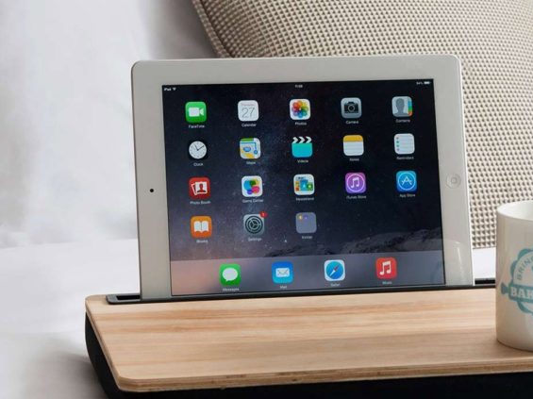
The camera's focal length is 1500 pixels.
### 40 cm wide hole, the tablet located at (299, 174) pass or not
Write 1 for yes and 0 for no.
1

